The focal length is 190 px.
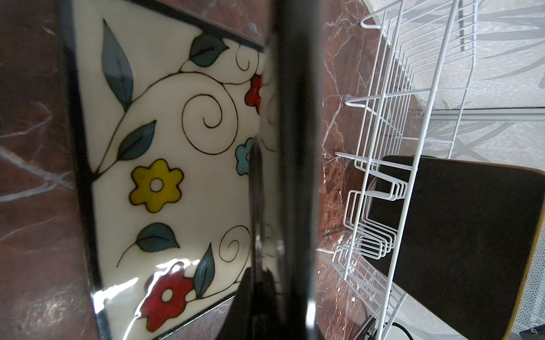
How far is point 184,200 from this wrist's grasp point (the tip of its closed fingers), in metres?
0.09

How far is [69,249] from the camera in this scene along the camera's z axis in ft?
0.37

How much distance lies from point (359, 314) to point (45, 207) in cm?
70.7

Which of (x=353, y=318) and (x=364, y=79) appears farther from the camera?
(x=353, y=318)

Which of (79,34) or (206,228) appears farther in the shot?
(206,228)

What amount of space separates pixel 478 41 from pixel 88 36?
619mm

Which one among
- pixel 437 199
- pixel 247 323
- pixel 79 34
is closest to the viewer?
pixel 247 323

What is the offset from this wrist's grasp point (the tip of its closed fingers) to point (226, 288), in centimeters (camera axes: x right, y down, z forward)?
(-4.2, 5.4, 8.6)

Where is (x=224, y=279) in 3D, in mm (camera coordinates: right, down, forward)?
(-44, 97, 178)

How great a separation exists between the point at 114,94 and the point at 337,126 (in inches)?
10.73

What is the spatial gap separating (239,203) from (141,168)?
3.36 inches

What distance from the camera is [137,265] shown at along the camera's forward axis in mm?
129

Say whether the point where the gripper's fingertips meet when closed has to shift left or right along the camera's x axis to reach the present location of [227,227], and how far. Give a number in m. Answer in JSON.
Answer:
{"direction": "left", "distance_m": 0.040}

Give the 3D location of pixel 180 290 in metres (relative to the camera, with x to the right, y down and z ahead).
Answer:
(-0.073, 0.091, 0.153)

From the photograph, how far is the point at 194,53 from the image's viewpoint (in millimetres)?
130

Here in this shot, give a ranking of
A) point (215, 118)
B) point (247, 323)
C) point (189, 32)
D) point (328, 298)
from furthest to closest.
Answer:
point (328, 298) > point (215, 118) > point (189, 32) > point (247, 323)

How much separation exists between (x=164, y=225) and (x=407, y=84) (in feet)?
2.05

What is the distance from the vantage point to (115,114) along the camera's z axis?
107 millimetres

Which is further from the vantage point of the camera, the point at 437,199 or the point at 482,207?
the point at 437,199

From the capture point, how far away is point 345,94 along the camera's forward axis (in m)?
0.30

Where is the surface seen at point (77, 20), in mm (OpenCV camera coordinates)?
(-94, -67, 92)

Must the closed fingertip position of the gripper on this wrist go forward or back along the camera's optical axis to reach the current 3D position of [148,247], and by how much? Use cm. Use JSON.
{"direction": "forward", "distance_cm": 3.7}

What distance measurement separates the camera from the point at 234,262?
0.18 m

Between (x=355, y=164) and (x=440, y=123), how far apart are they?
0.69 meters

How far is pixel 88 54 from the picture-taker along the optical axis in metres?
0.10

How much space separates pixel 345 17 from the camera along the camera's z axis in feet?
0.87

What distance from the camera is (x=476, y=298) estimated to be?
0.23m
